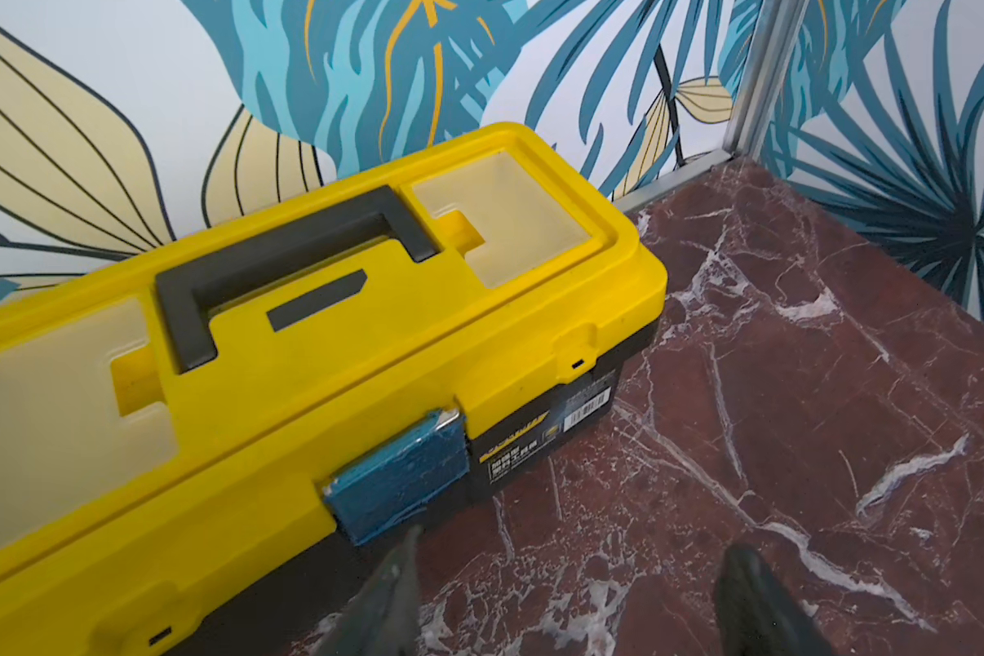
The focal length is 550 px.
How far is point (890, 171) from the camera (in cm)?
59.4
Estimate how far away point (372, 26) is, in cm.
36.8
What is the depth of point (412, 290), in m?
0.283
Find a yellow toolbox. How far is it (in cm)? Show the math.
Location: (350, 352)
Edges: (134, 258), (289, 558)
Size in the image = √((289 − 134)² + (558 − 258)²) = 338 px
Real size ≈ 16.4 cm
Depth = focal length × real size / size in the image = 550 × 16.4 / 338 = 26.7 cm
